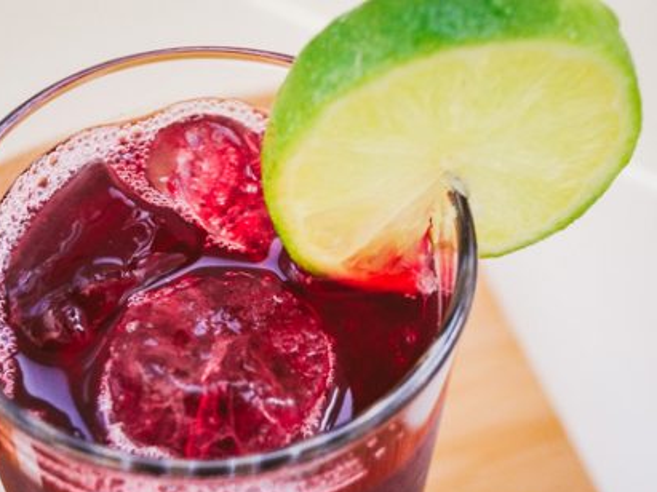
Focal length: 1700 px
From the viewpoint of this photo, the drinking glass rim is 0.22 meters away.
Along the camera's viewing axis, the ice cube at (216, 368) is 0.25 meters out.
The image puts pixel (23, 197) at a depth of 0.28 meters.
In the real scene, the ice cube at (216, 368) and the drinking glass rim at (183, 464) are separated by 0.03 meters, point to point.
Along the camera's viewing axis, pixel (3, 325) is 0.26 meters out.
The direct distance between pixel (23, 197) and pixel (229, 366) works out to 0.05 meters.
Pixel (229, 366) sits 0.25 meters from the camera.
